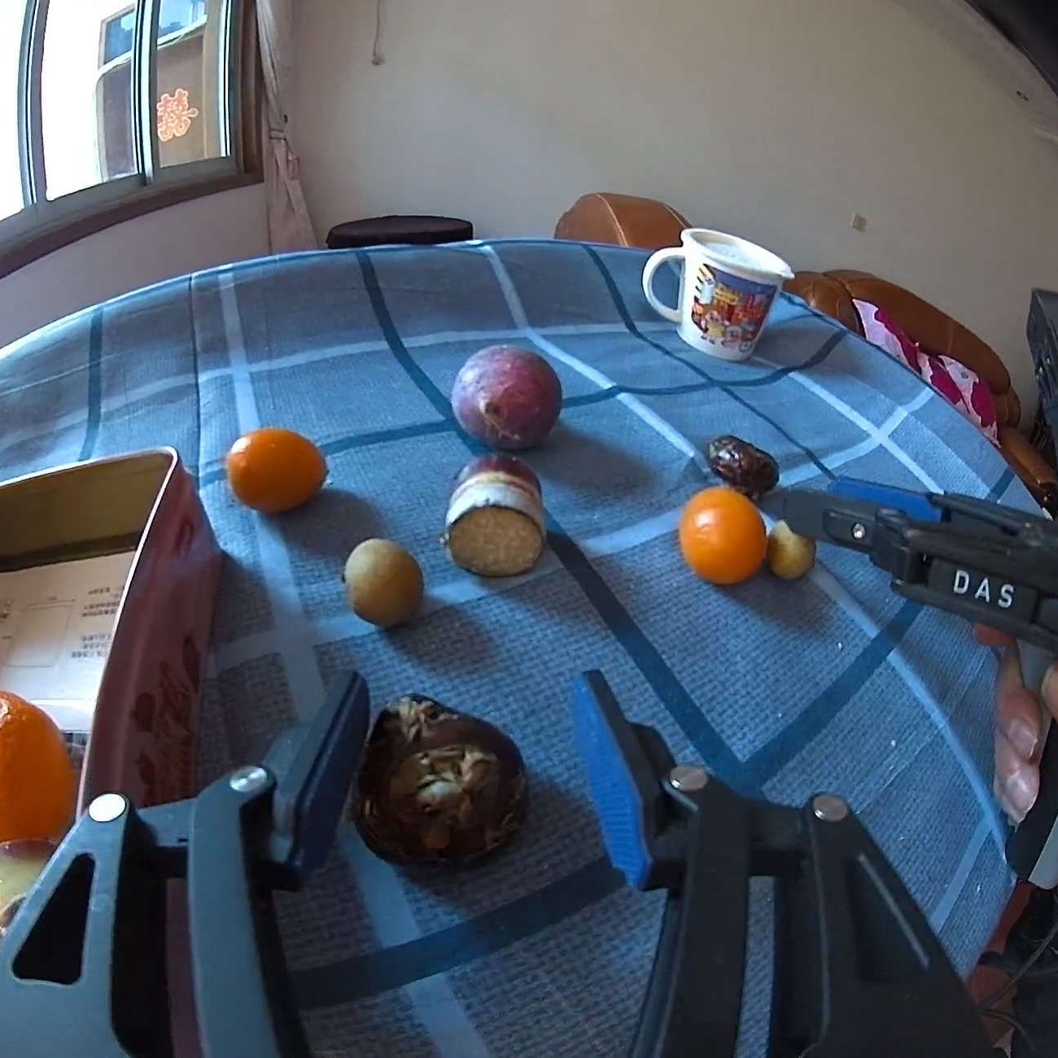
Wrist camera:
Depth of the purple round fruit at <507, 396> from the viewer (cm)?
I'd say 21.0 centimeters.
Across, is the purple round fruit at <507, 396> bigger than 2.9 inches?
no
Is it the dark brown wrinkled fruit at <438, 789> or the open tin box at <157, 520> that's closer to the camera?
Closer: the dark brown wrinkled fruit
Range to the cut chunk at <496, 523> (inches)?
6.5 inches or so.
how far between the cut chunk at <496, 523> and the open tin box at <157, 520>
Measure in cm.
Straight line: 10.8 centimeters.
